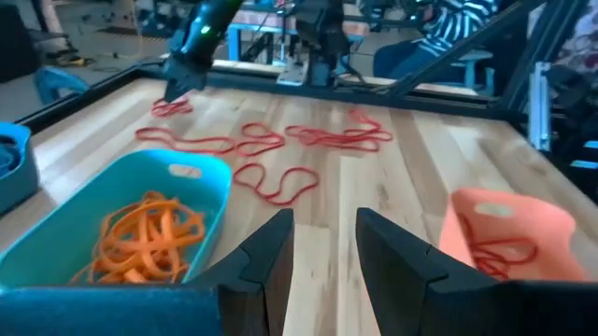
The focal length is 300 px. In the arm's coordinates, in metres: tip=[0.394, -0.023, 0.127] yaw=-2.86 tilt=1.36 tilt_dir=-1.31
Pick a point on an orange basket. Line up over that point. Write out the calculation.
Orange basket: pixel (507, 231)
Going straight down, the gripper lands: below the picture
Error right in the picture ≈ 0.191 m
Error up in the picture ≈ 0.125 m
Picture right, in the arm's axes = (cos(yaw), sin(yaw)) = (cos(-2.86), sin(-2.86)) = (-0.961, -0.278)
Picture up, in the arm's axes = (-sin(yaw), cos(yaw)) = (0.278, -0.961)
Move = error right * picture right + error up * picture up = 0.191 * (-0.961, -0.278) + 0.125 * (0.278, -0.961) = (-0.149, -0.173) m
Goal = tip + move = (0.394, -0.023) + (-0.149, -0.173) = (0.245, -0.196) m
Length of the move = sqrt((-0.149)^2 + (-0.173)^2) = 0.228 m
Lined up already (within 0.02 m)? 0.228 >= 0.02, so no
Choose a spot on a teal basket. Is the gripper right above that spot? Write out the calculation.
Teal basket: pixel (49, 255)
Going straight down, the gripper lands: below the picture
Error right in the picture ≈ -0.175 m
Error up in the picture ≈ 0.060 m
Picture right, in the arm's axes = (cos(yaw), sin(yaw)) = (cos(-2.86), sin(-2.86)) = (-0.961, -0.278)
Picture up, in the arm's axes = (-sin(yaw), cos(yaw)) = (0.278, -0.961)
Move = error right * picture right + error up * picture up = -0.175 * (-0.961, -0.278) + 0.060 * (0.278, -0.961) = (0.185, -0.009) m
Goal = tip + move = (0.394, -0.023) + (0.185, -0.009) = (0.579, -0.032) m
Length of the move = sqrt(0.185^2 + (-0.009)^2) = 0.185 m
Lined up (within 0.02 m)? 0.185 >= 0.02, so no
